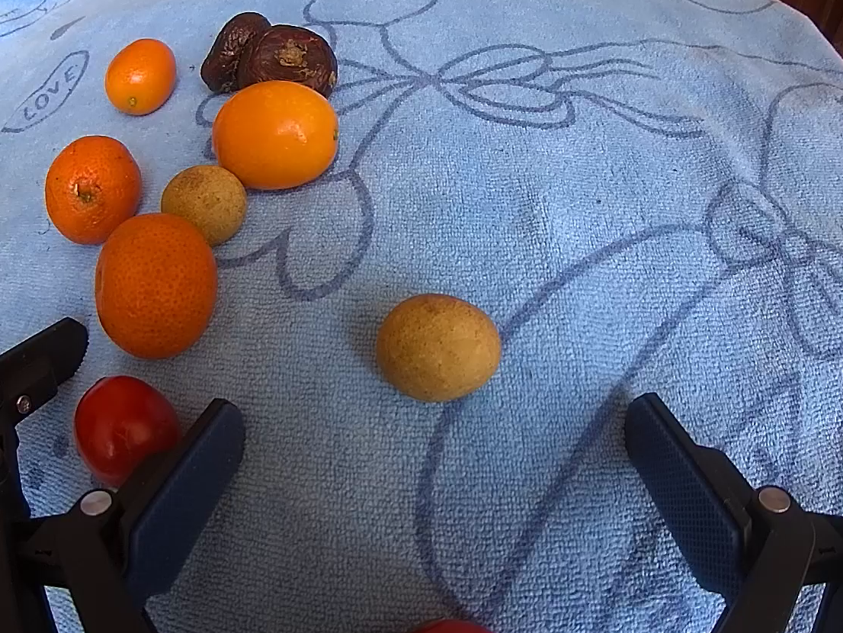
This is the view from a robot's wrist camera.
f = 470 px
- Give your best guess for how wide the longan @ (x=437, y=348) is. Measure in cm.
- about 2.9cm
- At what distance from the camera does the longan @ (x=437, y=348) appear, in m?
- about 0.100m
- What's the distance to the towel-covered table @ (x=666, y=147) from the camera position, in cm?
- about 16.4cm
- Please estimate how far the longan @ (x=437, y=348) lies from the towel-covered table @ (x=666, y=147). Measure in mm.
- about 128mm
